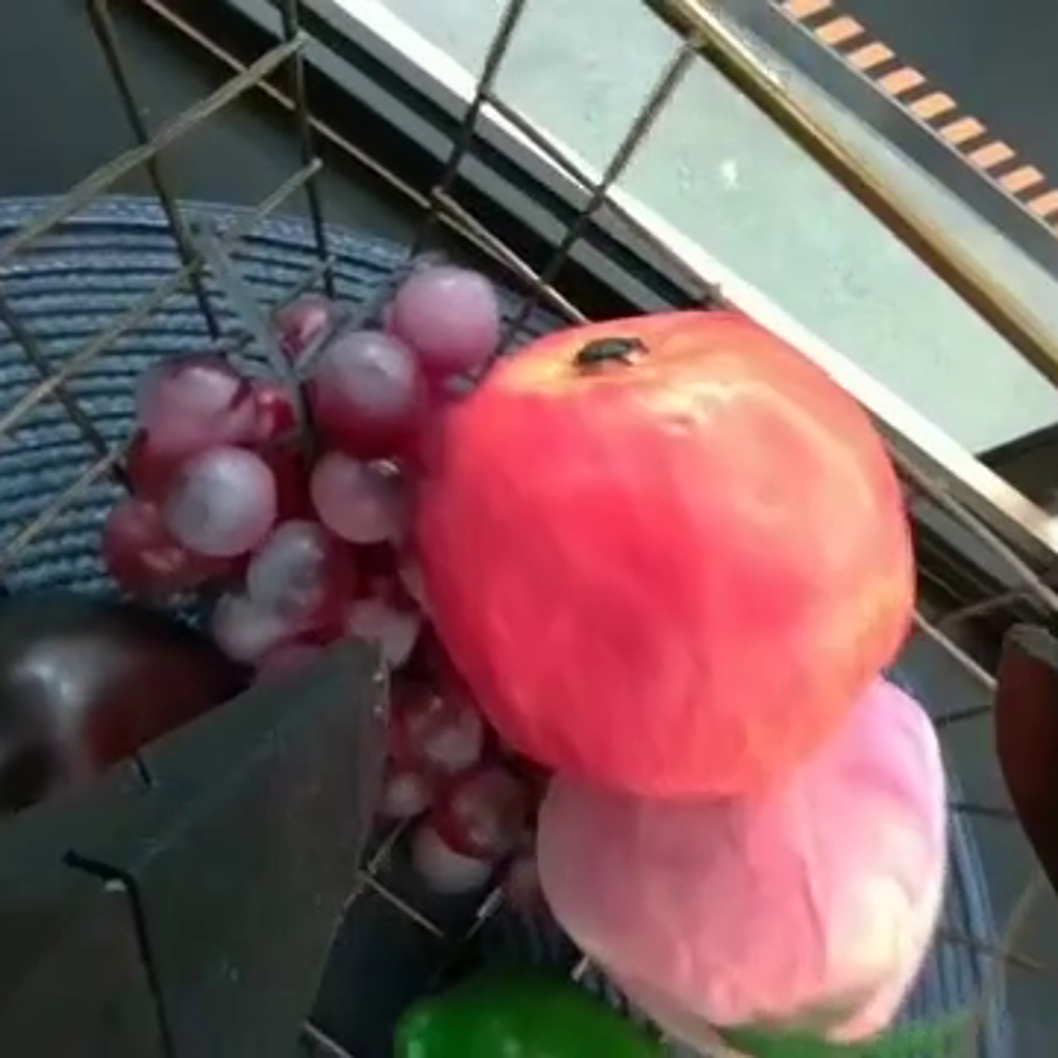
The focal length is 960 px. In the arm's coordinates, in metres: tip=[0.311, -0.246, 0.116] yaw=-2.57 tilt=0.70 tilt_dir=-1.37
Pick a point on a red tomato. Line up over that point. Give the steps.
Red tomato: at (665, 553)
Going straight down, the gripper lands at: (670, 695)
Gap right in the image ≈ -0.003 m
Gap up in the image ≈ 0.016 m
Image right, in the arm's axes = (cos(yaw), sin(yaw)) = (cos(-2.57), sin(-2.57)) = (-0.841, -0.541)
Image up, in the arm's axes = (-sin(yaw), cos(yaw)) = (0.541, -0.841)
Move = gap right * image right + gap up * image up = -0.003 * (-0.841, -0.541) + 0.016 * (0.541, -0.841) = (0.011, -0.012) m
New position = tip + move = (0.311, -0.246) + (0.011, -0.012) = (0.322, -0.258) m
Distance to move = sqrt(0.011^2 + (-0.012)^2) = 0.016 m
Lined up to begin with (within 0.02 m)? 0.016 < 0.02, so yes
